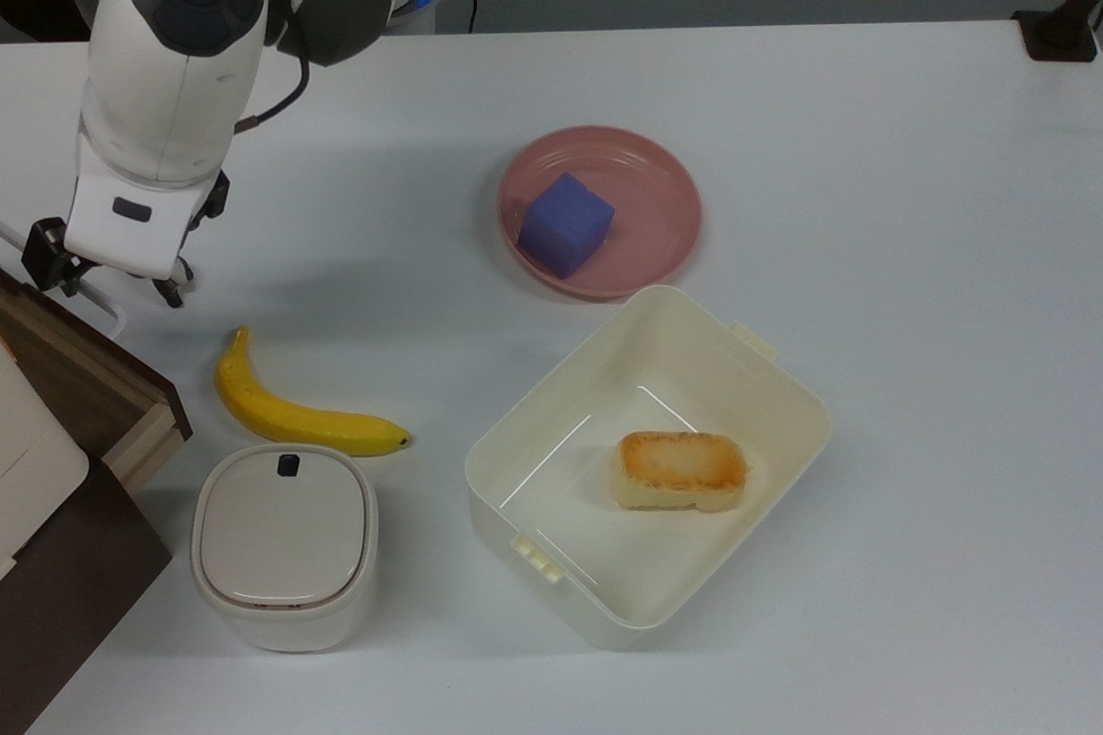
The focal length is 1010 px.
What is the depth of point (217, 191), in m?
0.742
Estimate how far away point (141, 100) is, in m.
0.520
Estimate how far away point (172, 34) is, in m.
0.486
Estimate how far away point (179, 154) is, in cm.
57.2
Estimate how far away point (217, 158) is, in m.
0.606
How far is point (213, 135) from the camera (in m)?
0.559
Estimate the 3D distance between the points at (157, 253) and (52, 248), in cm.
11.8
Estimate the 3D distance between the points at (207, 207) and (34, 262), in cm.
13.2
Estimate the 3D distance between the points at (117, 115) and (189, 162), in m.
0.054
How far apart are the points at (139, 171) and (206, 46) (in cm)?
11.5
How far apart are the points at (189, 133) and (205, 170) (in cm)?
5.9
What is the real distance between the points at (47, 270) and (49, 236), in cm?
2.9
